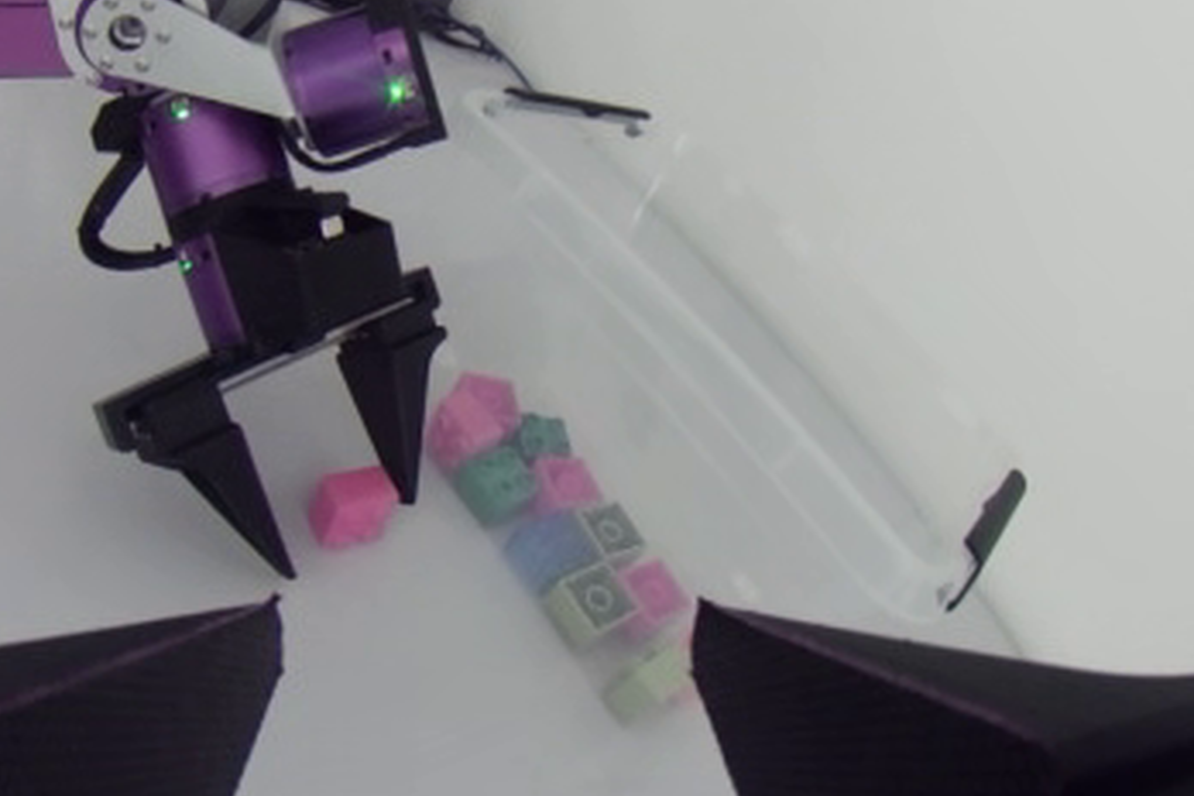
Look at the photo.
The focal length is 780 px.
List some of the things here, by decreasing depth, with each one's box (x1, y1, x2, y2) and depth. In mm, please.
- pink block: [621, 559, 690, 642]; 404 mm
- green block: [580, 504, 645, 563]; 404 mm
- pink block: [425, 374, 511, 473]; 397 mm
- green block: [453, 446, 539, 525]; 394 mm
- blue block: [504, 511, 600, 594]; 379 mm
- green block: [542, 563, 635, 648]; 369 mm
- green block: [604, 645, 693, 724]; 356 mm
- pink block: [309, 467, 398, 549]; 332 mm

